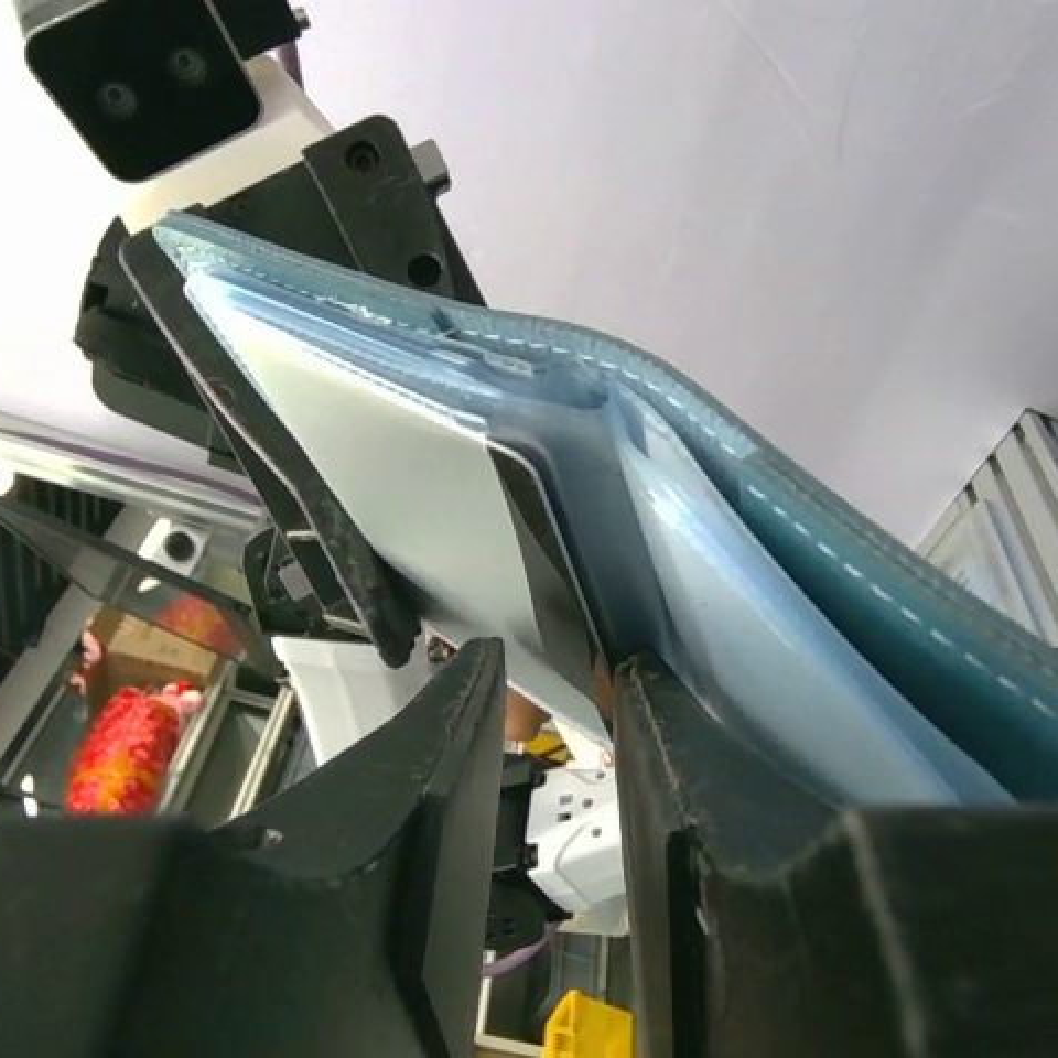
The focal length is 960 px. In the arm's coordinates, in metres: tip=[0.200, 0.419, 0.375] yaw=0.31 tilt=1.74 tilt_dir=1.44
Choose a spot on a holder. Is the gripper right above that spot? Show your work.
Holder: pixel (929, 640)
Spot straight below the gripper: (561, 659)
Gap right in the picture ≈ 0.040 m
Gap up in the picture ≈ -0.042 m
Picture right, in the arm's axes = (cos(yaw), sin(yaw)) = (cos(0.31), sin(0.31)) = (0.952, 0.305)
Picture up, in the arm's axes = (-sin(yaw), cos(yaw)) = (-0.305, 0.952)
Move = gap right × picture right + gap up × picture up = 0.040 × (0.952, 0.305) + (-0.042) × (-0.305, 0.952) = (0.051, -0.028) m
New position = tip + move = (0.200, 0.419) + (0.051, -0.028) = (0.251, 0.391) m
Length of the move = √(0.051² + (-0.028)²) = 0.058 m
Lined up (within 0.02 m)? 0.058 ≥ 0.02, so no
